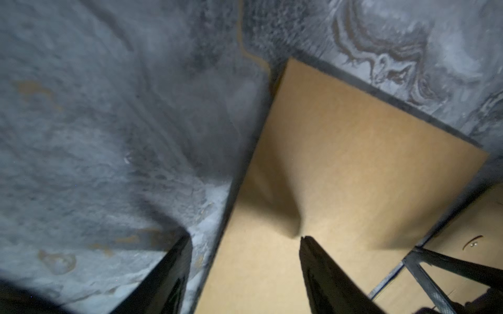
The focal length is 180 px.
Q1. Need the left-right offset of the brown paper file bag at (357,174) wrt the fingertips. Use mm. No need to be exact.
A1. Right by 63 mm.

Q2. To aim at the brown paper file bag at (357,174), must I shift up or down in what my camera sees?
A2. Up.

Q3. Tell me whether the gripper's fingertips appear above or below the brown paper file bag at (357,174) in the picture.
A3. Below.

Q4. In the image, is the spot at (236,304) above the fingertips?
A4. No.

